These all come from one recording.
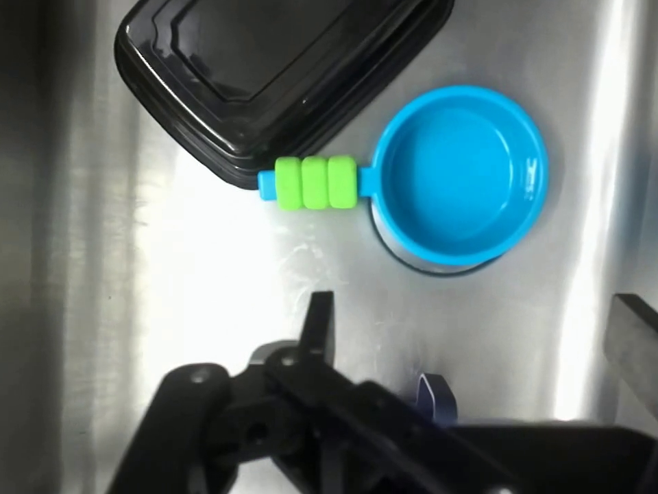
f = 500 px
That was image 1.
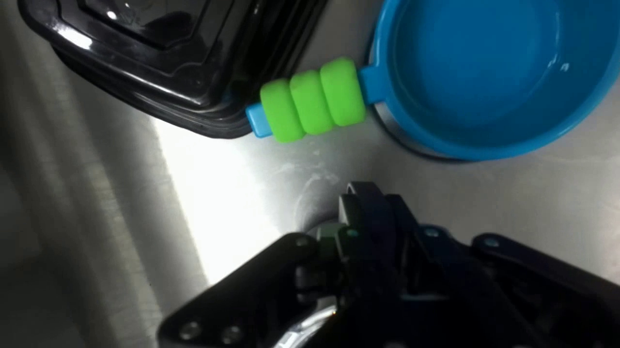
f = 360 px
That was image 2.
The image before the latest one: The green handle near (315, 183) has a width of 0.033 meters.
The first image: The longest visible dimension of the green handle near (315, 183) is 0.064 meters.
